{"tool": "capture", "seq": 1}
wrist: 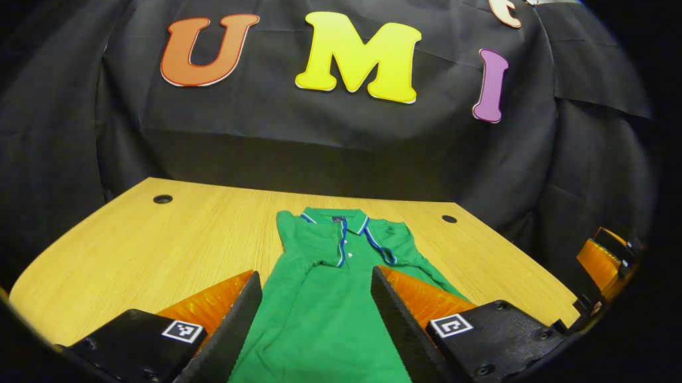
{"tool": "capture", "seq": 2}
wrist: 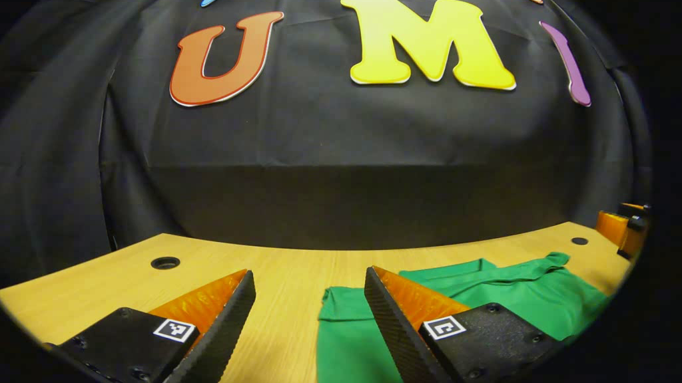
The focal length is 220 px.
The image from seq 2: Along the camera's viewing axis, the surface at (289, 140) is 12.8in out.
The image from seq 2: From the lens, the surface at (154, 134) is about 12.4in away.
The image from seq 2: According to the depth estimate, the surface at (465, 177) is 13.3in from the camera.
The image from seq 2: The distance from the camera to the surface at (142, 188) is 13.4in.
